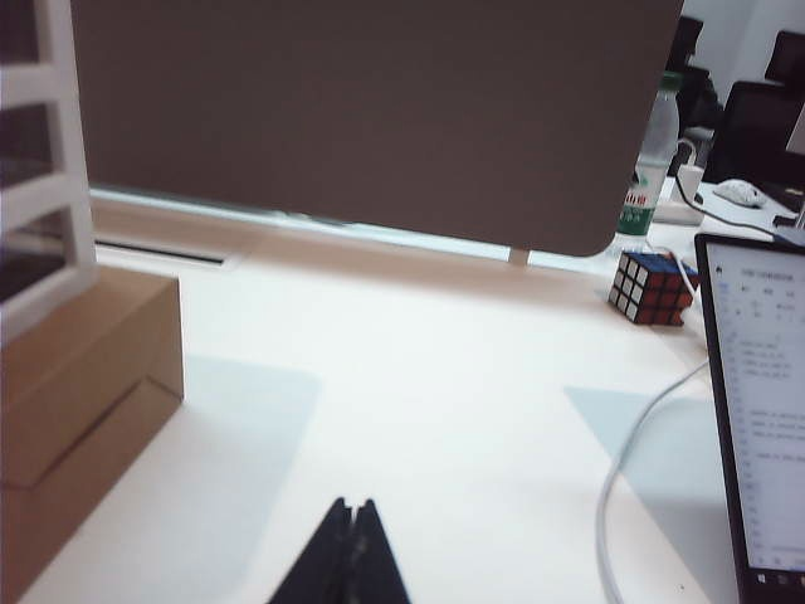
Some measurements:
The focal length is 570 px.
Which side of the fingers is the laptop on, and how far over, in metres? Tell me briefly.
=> Around 0.211 meters to the right.
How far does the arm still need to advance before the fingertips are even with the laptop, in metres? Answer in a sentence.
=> The laptop is 0.244 meters ahead.
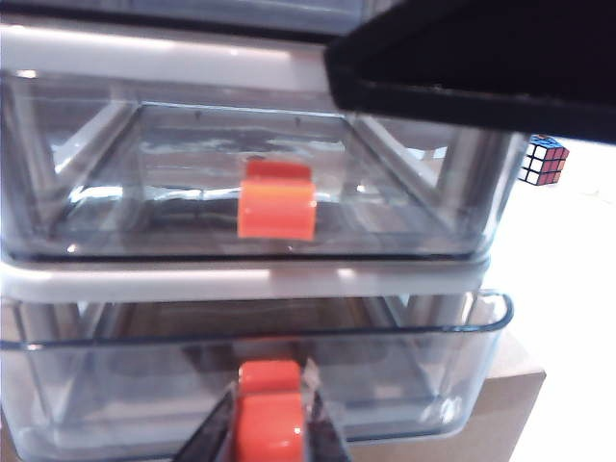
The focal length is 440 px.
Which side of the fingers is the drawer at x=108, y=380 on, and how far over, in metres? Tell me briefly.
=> Around 0.048 meters to the left.
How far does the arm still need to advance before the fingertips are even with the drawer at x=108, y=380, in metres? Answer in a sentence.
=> The drawer at x=108, y=380 is 0.021 meters ahead.
